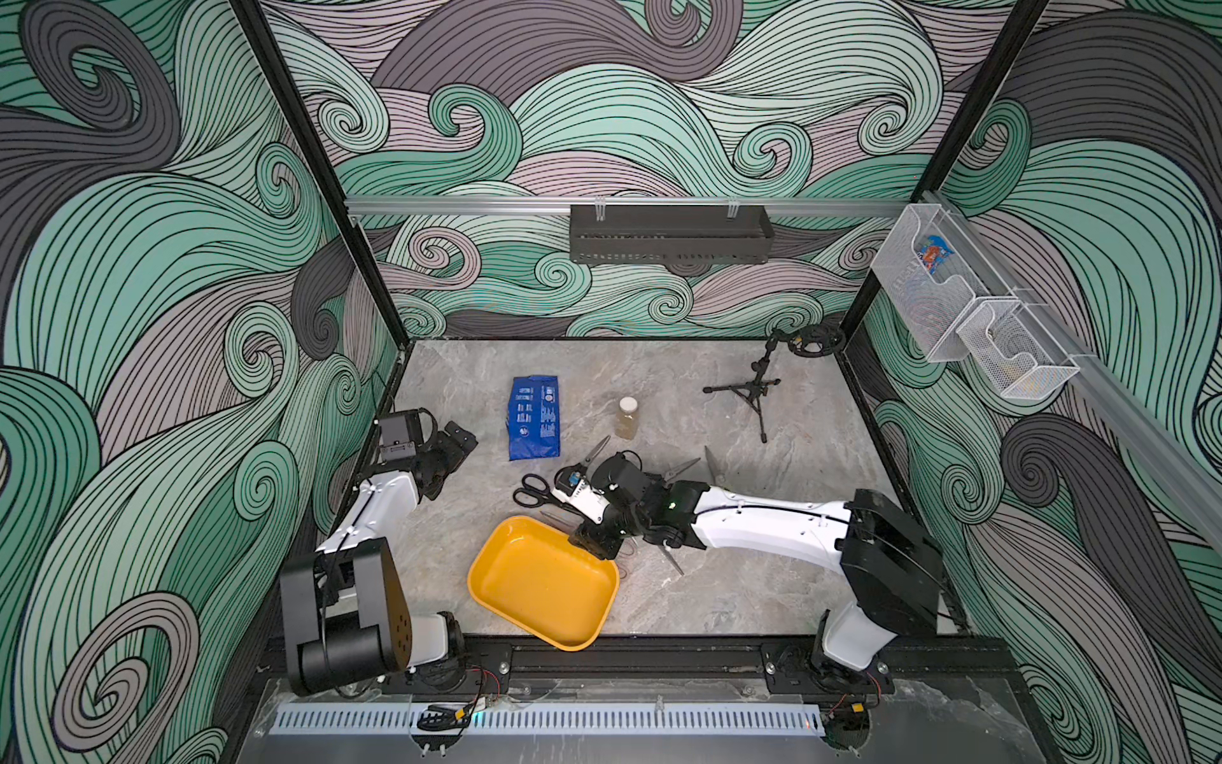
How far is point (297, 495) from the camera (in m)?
0.853
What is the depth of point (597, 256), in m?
1.058
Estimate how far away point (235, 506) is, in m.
0.710
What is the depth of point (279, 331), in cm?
80.8
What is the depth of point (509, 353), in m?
1.223
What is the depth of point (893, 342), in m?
1.068
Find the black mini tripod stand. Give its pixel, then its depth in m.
(819, 341), 0.843 m
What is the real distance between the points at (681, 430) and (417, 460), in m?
0.590
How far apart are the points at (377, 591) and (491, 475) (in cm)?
55.3
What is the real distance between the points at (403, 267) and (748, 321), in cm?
88.7
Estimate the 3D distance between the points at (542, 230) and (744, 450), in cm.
66.6
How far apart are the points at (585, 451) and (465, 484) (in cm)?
26.2
